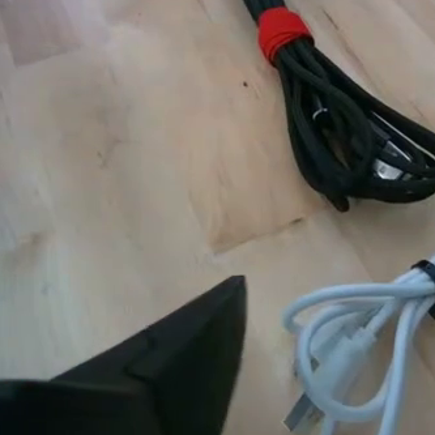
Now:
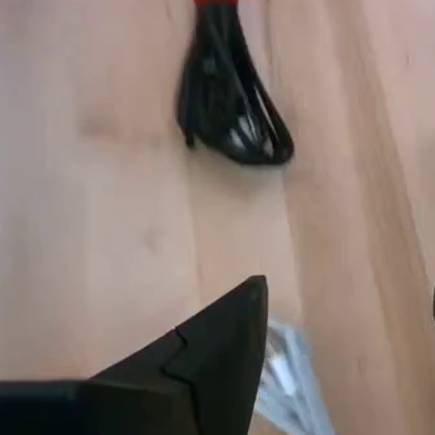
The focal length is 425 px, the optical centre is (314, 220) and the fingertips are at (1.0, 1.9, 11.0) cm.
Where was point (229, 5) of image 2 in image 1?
[304, 41]
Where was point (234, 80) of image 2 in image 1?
[356, 110]
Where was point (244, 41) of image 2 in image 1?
[340, 69]
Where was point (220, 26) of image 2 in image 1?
[308, 65]
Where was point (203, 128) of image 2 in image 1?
[342, 180]
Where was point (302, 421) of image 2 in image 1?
out of view
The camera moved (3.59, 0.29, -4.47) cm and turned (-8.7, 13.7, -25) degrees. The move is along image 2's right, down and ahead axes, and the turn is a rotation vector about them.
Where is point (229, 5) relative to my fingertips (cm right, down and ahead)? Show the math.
Same point in image 1: (304, 41)
Lens distortion: small
Corrected for the turn = (304, 41) rotated by (8.7, -13.7, 25) degrees = (298, -51)
Disparity in x = 298 - 229 = 69 px
Pixels from centre = 298 - 314 = -16 px
Depth = (focal length * move right - pixels from centre * move ahead) / disparity = (425 * 3.59 - (-16) * (-4.47)) / 69 = (1525.75 - 71.52) / 69 = 1454.23 / 69 = 21.1 cm
Right of the camera = (x - centre x) * depth / focal length = (229 - 314) * 21.1 / 425 = -4.2 cm
Down from the camera = (y - centre y) * depth / focal length = (5 - 220) * 21.1 / 425 = -10.7 cm
From the fingertips = (right, down, depth) - fingertips = (-4.2, -10.7, 21.1) - (1.0, 1.9, 11.0) = (-5.2, -12.6, 10.1) cm
If I closed now, would that point be between the fingertips? no
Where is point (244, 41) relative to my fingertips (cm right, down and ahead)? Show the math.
Same point in image 1: (340, 69)
Lens distortion: small
Corrected for the turn = (340, 69) rotated by (8.7, -13.7, 25) degrees = (319, -1)
Disparity in x = 319 - 244 = 75 px
Pixels from centre = 319 - 314 = 5 px
Depth = (focal length * move right - pixels from centre * move ahead) / disparity = (425 * 3.59 - 5 * (-4.47)) / 75 = (1525.75 - (-22.35)) / 75 = 1548.1 / 75 = 20.6 cm
Right of the camera = (x - centre x) * depth / focal length = (244 - 314) * 20.6 / 425 = -3.4 cm
Down from the camera = (y - centre y) * depth / focal length = (41 - 220) * 20.6 / 425 = -8.7 cm
From the fingertips = (right, down, depth) - fingertips = (-3.4, -8.7, 20.6) - (1.0, 1.9, 11.0) = (-4.4, -10.6, 9.6) cm
If I closed now, would that point be between the fingertips? no
